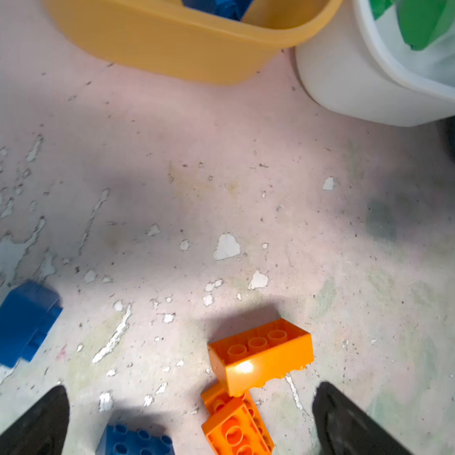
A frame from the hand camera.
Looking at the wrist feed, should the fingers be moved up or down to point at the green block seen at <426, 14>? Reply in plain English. Head up to aim at the green block seen at <426, 14>.
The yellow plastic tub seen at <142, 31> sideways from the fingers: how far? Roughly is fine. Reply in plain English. I'd say 0.02 metres left.
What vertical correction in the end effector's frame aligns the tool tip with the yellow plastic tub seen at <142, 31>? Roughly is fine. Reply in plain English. The up/down offset of the yellow plastic tub seen at <142, 31> from the tool axis, in the tool frame, is 0.12 metres up.
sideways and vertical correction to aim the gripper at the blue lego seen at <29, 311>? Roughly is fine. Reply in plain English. Needs 0.08 metres left and 0.00 metres up to point at the blue lego seen at <29, 311>.
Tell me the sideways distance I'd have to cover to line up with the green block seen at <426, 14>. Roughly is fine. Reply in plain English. 0.19 metres right or so.
